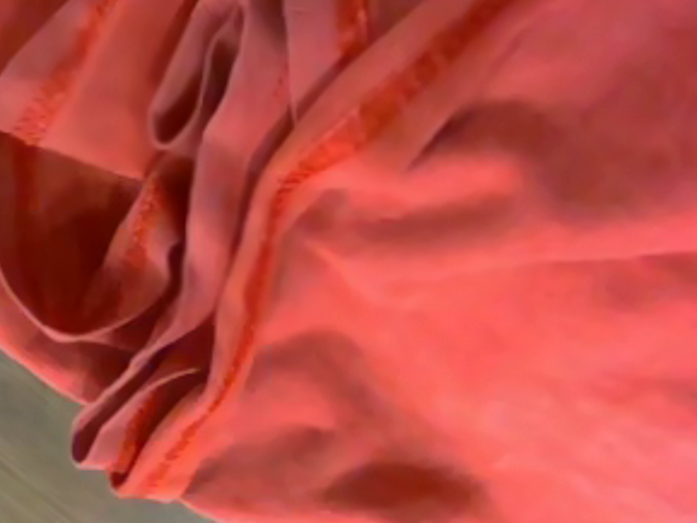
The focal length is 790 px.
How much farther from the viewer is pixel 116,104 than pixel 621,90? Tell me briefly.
Close to 2.2 centimetres.
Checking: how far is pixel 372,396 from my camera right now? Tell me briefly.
The depth is 18.4 centimetres.
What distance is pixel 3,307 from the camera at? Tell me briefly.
17.3 centimetres or so.
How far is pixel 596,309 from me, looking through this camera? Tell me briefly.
Looks like 15.5 centimetres.
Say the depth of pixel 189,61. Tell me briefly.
I'd estimate 14.9 centimetres.
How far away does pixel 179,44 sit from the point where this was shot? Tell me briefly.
That's 14.8 centimetres.
